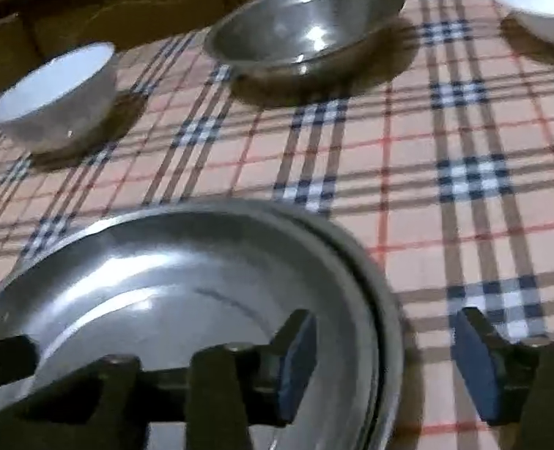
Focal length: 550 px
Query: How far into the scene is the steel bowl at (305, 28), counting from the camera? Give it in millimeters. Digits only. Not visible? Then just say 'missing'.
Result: 464
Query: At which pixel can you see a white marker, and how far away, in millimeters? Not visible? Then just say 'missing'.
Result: missing
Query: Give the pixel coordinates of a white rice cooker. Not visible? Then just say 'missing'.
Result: missing
